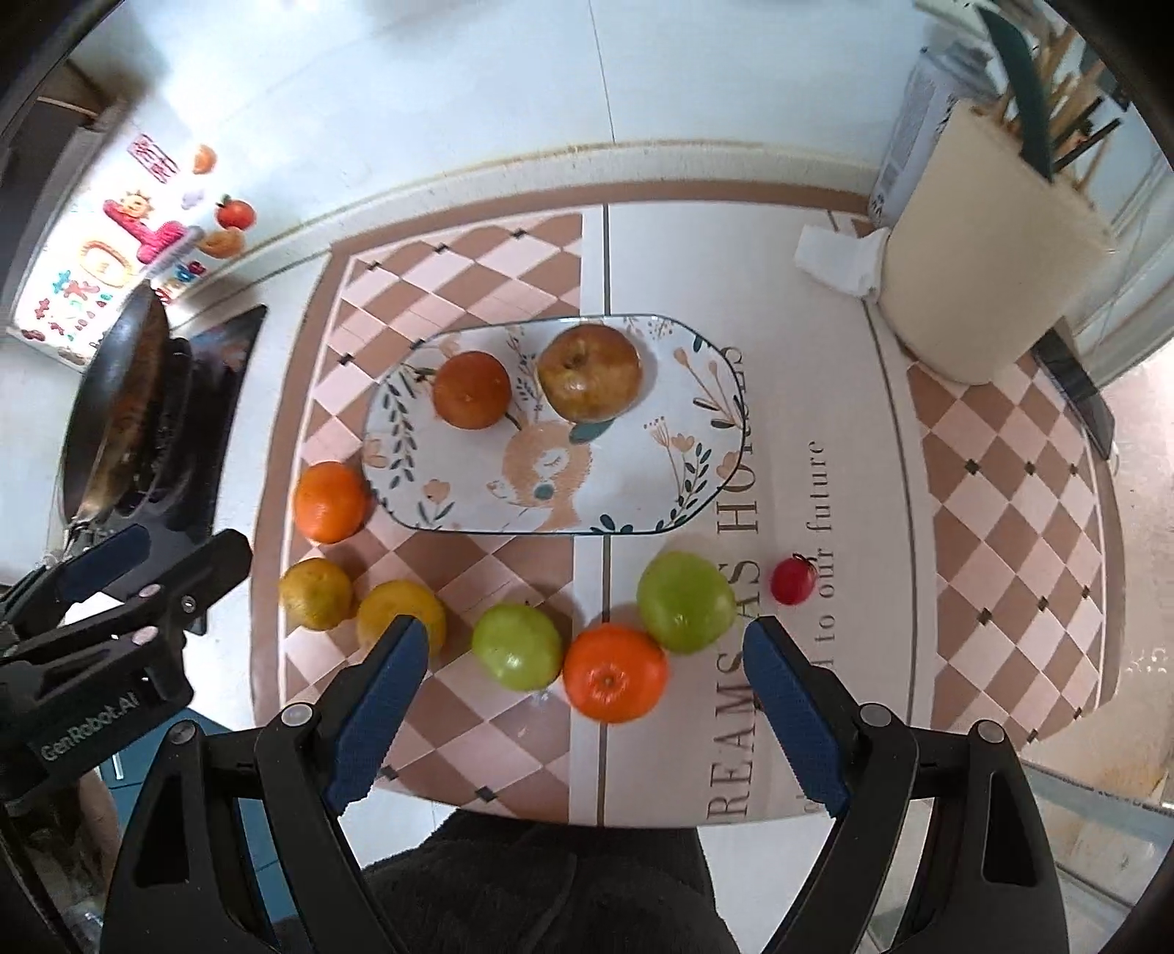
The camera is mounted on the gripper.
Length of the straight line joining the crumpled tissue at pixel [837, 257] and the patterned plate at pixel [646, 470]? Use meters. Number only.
0.267
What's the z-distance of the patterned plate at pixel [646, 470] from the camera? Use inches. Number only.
11.9
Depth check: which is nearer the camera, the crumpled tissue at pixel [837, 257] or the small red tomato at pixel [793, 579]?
small red tomato
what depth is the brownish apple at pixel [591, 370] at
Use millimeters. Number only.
266
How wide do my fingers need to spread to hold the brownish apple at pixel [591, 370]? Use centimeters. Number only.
6.4
